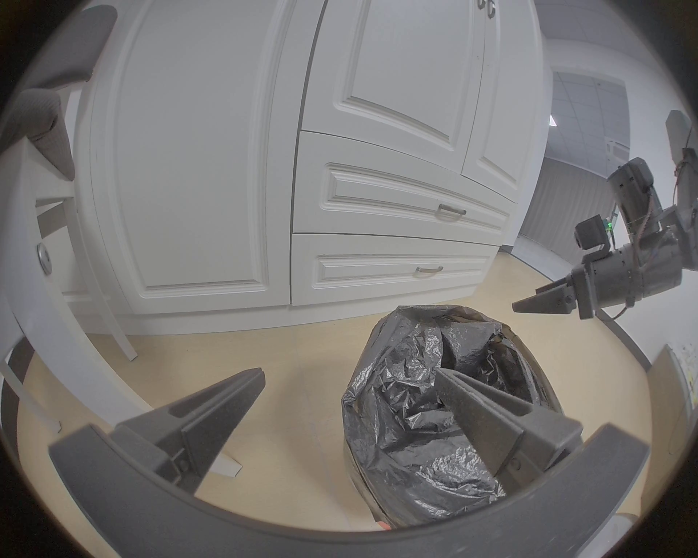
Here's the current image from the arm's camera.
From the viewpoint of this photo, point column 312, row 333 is 48.6 centimetres away.
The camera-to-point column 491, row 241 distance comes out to 60.4 centimetres.
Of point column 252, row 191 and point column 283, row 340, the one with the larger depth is point column 283, row 340.
